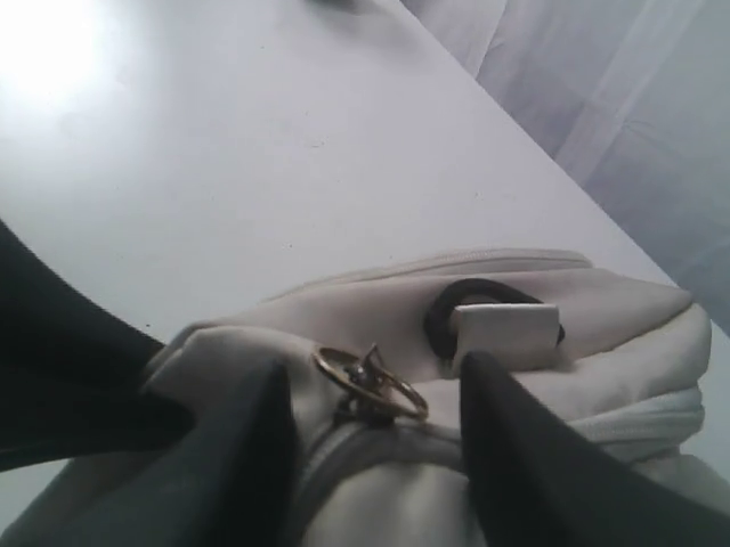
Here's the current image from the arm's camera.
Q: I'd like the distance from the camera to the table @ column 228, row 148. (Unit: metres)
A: about 0.536 m
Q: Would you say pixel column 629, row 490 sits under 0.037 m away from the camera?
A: no
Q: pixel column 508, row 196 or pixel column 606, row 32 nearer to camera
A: pixel column 508, row 196
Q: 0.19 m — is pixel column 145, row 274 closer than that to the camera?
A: no
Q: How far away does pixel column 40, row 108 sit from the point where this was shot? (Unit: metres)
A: about 0.504 m
